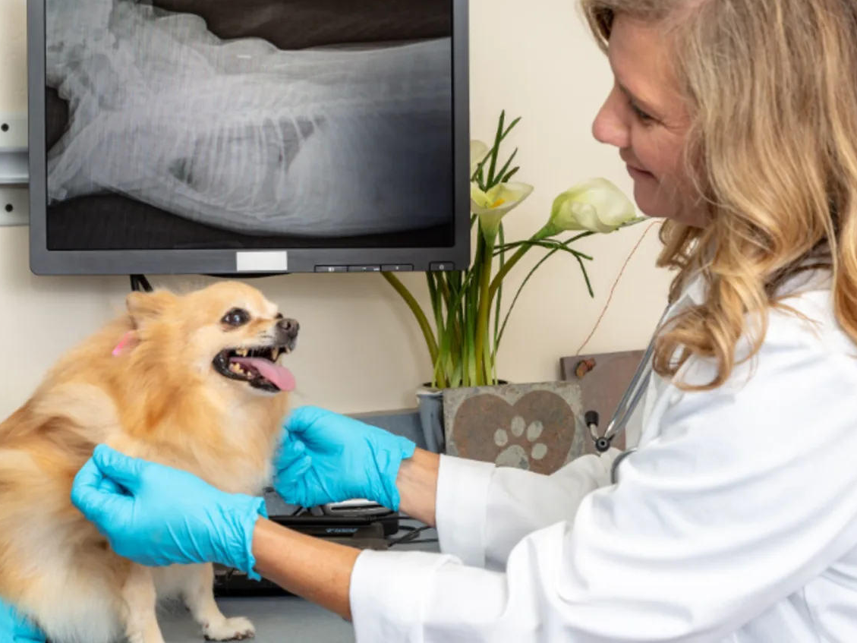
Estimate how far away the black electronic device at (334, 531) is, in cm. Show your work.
Edge pixels: (215, 596), (411, 519)
True span ≈ 28.7 cm
Span in pixels = √((411 − 215)² + (596 − 519)²) = 211 px
Focal length ≈ 1090 px
Depth = focal length × true span / span in pixels = 1090 × 28.7 / 211 = 148.3 cm
